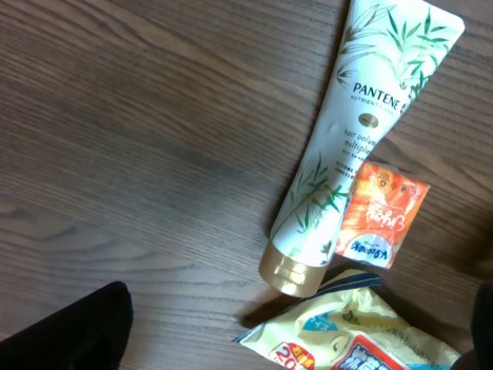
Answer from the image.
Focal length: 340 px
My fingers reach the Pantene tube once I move 6 centimeters to the right, 6 centimeters up and 16 centimeters forward.
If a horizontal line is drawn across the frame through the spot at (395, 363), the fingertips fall above it.
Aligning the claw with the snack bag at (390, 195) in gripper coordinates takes 7 centimeters to the right and 4 centimeters down.
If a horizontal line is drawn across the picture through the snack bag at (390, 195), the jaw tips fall below it.
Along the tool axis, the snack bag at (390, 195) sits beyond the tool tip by 14 centimeters.
